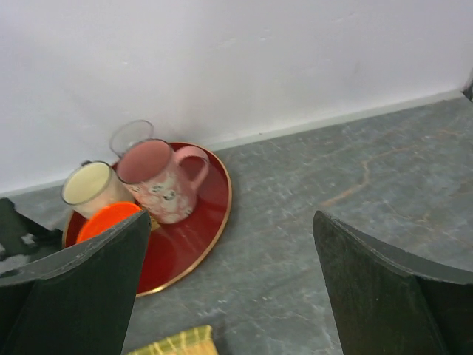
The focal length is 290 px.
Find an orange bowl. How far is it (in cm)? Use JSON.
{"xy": [115, 212], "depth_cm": 45.8}
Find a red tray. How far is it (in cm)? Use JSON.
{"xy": [178, 247], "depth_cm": 44.8}
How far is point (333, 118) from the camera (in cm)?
55.5
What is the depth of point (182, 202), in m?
0.453
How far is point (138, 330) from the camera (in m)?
0.390
